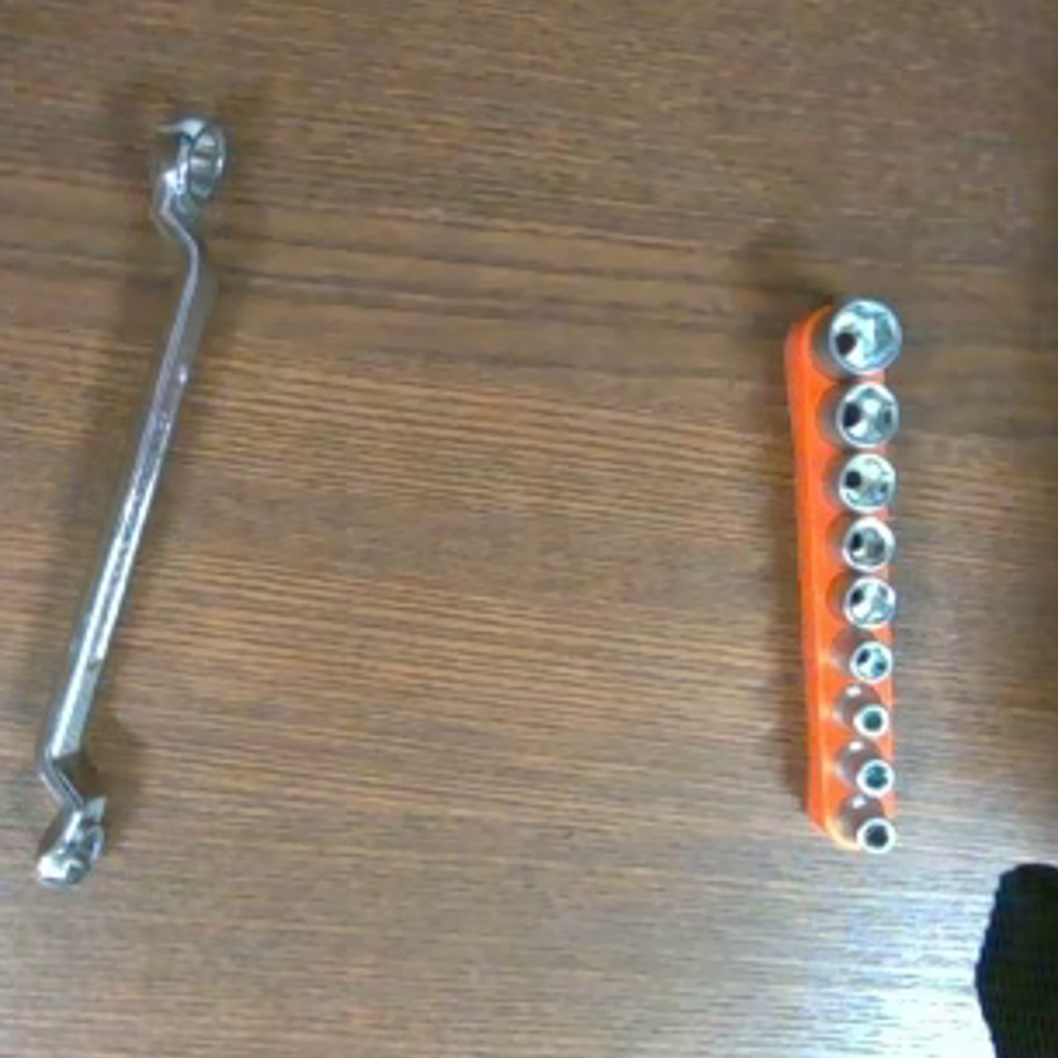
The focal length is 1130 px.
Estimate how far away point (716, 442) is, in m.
0.255
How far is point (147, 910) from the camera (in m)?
0.253
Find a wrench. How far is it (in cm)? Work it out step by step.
Location: (192, 171)
Edge pixels: (53, 886), (207, 121)
Size in the image = sqrt((207 - 53)^2 + (886 - 121)^2) = 780 px
Physical size ≈ 16.4 cm
Depth = focal length * physical size / size in the image = 1130 * 16.4 / 780 = 23.8 cm
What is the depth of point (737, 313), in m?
0.254
